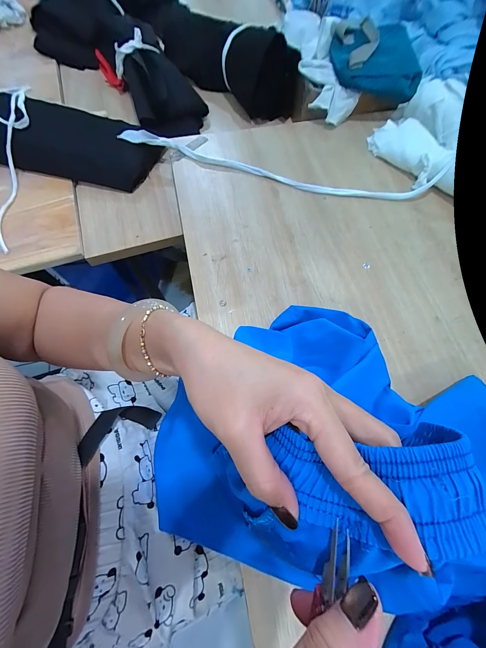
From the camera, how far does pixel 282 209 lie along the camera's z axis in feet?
1.652

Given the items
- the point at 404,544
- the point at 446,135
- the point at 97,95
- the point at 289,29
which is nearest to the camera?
the point at 404,544

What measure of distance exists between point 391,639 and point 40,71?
1401 millimetres

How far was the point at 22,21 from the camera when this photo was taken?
2.599 feet

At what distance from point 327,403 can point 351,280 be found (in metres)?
0.360

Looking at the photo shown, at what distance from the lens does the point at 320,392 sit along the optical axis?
145 mm

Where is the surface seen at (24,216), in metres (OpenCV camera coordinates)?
(-0.438, -0.218, 0.544)

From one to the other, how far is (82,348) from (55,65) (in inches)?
38.98

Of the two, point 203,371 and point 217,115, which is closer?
point 203,371

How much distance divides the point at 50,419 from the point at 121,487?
0.335 ft

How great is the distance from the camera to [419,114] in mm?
557

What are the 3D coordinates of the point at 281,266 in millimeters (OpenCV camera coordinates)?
(69, -100, 457)

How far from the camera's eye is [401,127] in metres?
0.521

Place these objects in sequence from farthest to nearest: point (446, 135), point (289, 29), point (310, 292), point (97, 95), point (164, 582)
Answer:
point (97, 95), point (289, 29), point (446, 135), point (310, 292), point (164, 582)

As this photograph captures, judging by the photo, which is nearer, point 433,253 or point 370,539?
point 370,539

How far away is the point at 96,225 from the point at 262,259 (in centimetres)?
35.7

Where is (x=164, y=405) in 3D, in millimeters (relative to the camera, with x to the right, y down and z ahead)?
(-115, 120, 401)

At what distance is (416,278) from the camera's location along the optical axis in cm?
44.9

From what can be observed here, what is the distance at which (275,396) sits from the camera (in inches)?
5.59

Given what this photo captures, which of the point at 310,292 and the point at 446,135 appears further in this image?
the point at 446,135

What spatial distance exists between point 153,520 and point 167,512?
0.062 ft

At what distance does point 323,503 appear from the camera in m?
0.147

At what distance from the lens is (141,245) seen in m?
0.533
